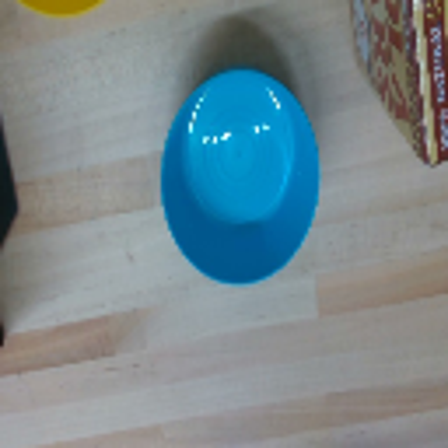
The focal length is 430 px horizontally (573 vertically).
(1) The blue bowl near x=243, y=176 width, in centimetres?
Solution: 12
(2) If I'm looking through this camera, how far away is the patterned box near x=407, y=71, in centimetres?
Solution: 23
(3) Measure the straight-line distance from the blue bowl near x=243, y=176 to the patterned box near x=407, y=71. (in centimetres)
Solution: 16
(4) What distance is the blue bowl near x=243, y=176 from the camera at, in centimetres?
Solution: 36
